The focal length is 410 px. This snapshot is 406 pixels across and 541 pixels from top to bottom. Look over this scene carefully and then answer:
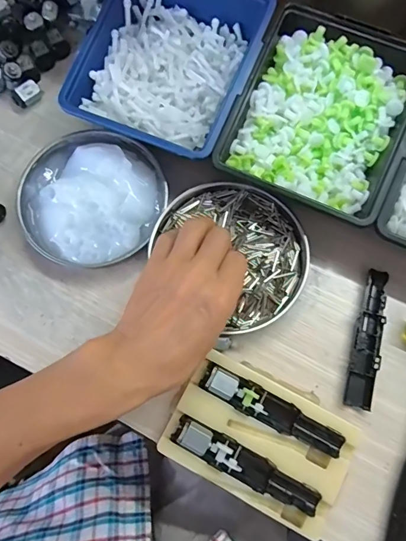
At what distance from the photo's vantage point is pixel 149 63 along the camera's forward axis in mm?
382

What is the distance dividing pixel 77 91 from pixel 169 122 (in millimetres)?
86

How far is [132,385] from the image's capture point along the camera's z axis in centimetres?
27.2

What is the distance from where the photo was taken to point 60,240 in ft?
1.17

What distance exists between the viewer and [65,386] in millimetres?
264

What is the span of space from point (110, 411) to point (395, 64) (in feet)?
1.21

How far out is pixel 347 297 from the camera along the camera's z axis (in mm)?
368

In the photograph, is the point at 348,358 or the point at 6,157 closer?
the point at 348,358

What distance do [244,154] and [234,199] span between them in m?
0.04

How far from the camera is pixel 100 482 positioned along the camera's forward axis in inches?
16.43

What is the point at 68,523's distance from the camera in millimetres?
393

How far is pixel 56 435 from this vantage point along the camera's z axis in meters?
0.26

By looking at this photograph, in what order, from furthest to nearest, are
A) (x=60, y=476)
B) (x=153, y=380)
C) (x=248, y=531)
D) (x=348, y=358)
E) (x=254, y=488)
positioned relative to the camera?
(x=60, y=476), (x=248, y=531), (x=348, y=358), (x=254, y=488), (x=153, y=380)

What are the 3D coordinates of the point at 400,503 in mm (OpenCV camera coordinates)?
(154, 181, 318)

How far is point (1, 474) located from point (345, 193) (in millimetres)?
331

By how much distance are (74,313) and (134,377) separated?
0.386 ft

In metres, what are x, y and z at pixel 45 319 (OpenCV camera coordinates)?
(-0.141, 0.044, 0.367)

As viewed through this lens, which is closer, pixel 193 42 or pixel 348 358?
pixel 348 358

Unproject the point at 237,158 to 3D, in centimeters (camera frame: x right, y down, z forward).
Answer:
(3.0, -9.8, 35.7)

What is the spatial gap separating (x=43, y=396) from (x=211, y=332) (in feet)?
0.39

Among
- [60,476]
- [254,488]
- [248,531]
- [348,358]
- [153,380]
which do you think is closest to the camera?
[153,380]

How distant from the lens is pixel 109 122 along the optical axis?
0.37 m
